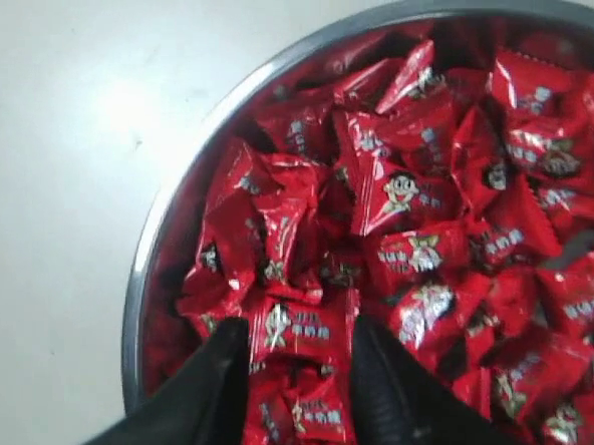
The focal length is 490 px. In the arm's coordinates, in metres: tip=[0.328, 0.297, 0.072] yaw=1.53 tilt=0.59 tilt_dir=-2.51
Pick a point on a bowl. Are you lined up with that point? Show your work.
Bowl: at (582, 30)
Spot straight below the gripper: (373, 321)
Offset right in the image ≈ 0.071 m
Offset up in the image ≈ 0.098 m
Image right, in the arm's axes = (cos(yaw), sin(yaw)) = (cos(1.53), sin(1.53)) = (0.041, 0.999)
Image up, in the arm's axes = (-sin(yaw), cos(yaw)) = (-0.999, 0.041)
Move = offset right * image right + offset up * image up = 0.071 * (0.041, 0.999) + 0.098 * (-0.999, 0.041) = (-0.095, 0.075) m
Target = tip + move = (0.328, 0.297) + (-0.095, 0.075) = (0.233, 0.372) m
Length of the move = sqrt((-0.095)^2 + 0.075^2) = 0.121 m
Lined up (within 0.02 m)? 0.121 >= 0.02, so no
